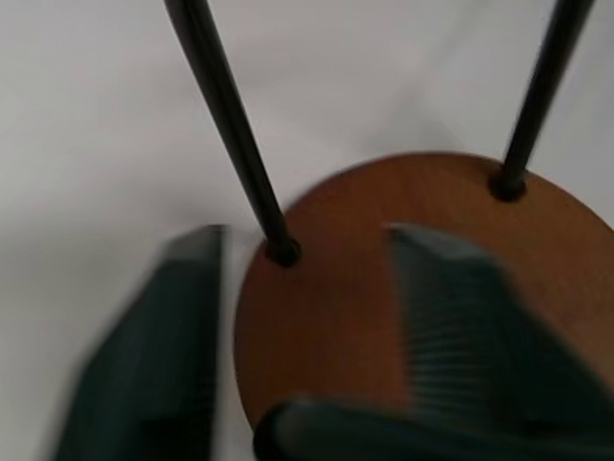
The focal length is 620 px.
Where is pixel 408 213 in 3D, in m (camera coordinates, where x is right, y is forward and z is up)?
(0.028, 0.178, 0.005)

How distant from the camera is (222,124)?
10.5cm

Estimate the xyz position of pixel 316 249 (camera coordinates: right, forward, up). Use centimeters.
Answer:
(0.2, 17.7, -0.5)

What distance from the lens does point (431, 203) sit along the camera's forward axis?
17.8 centimetres

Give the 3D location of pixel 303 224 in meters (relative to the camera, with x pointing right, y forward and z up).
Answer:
(-0.001, 0.181, 0.002)

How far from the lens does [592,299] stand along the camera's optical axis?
6.34 inches

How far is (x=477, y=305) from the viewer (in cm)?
7.7

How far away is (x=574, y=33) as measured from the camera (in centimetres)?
11.9

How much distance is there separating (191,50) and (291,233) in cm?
9.7

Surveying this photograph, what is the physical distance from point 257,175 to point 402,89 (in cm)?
9.5

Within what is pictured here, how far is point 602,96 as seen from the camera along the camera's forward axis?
198 millimetres

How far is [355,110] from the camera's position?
205mm

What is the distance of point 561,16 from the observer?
11.8 centimetres

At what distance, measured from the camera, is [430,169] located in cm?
18.2
